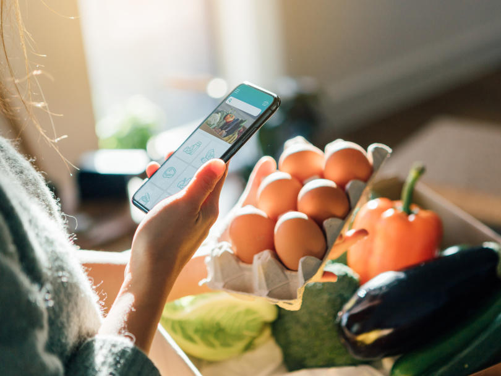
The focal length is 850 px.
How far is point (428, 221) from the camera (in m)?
0.85
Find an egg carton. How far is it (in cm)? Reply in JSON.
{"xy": [269, 263], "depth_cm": 72.2}
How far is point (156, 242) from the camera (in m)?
0.65
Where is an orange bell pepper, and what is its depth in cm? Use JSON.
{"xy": [394, 233], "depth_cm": 84.6}
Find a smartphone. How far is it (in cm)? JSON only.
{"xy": [209, 141], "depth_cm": 74.6}
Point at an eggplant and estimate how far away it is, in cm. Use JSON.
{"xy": [420, 300], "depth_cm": 77.9}
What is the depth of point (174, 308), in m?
0.82
